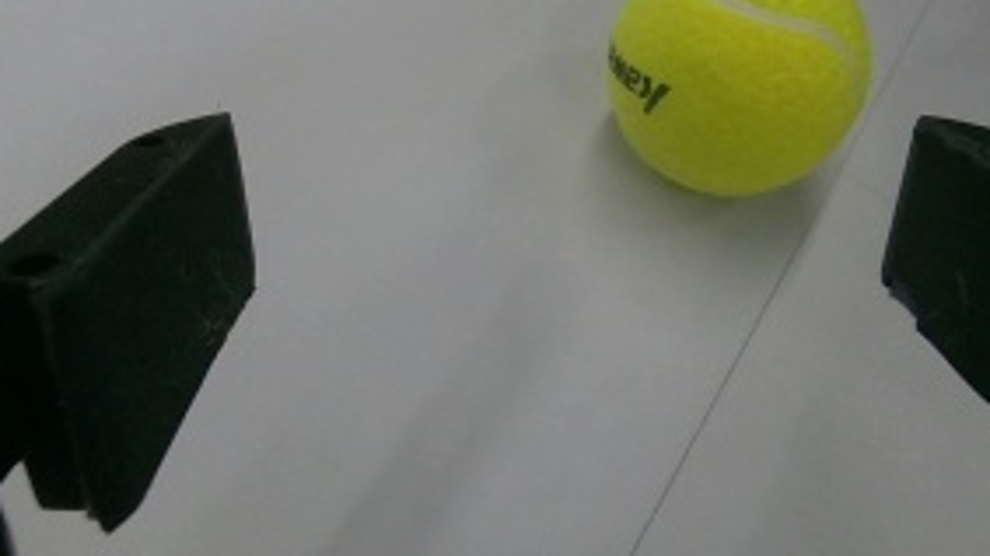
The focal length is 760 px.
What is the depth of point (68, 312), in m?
0.064
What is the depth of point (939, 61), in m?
0.265
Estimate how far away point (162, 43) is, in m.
0.223
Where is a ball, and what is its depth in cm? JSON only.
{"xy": [739, 64], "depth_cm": 17.1}
